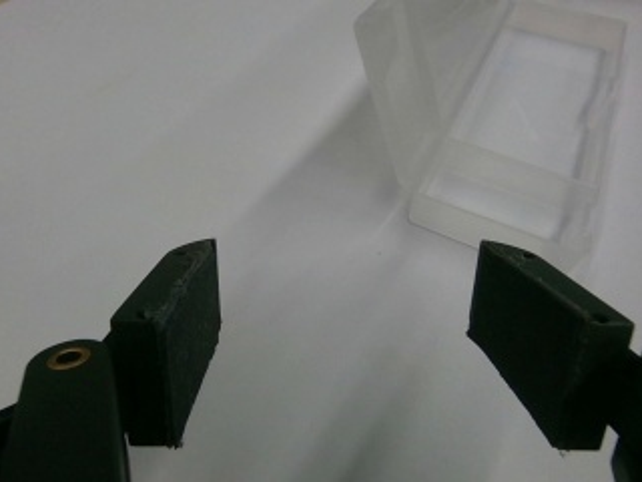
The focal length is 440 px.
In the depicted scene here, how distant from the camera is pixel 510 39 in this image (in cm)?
31.2

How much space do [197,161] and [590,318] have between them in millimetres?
197

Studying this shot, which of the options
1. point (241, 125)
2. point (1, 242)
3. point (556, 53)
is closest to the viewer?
point (1, 242)

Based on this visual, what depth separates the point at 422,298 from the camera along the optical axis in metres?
0.179

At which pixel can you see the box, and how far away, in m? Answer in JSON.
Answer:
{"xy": [508, 131], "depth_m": 0.247}

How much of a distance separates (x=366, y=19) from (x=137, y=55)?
0.203 meters

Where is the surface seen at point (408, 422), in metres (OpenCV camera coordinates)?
(0.030, 0.062, 0.149)

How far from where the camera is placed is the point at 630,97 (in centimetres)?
27.2

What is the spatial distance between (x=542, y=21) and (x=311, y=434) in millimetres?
336

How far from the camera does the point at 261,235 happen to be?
0.645ft

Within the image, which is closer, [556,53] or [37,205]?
[37,205]

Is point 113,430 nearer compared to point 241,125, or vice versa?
point 113,430

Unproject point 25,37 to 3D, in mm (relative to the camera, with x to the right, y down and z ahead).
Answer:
(-212, -146, 302)

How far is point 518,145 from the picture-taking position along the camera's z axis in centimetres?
23.9

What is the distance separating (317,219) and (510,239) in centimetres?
8.5

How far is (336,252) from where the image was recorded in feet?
0.632

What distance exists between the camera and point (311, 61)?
0.942 feet

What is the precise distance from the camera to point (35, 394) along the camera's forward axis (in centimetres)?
5.7
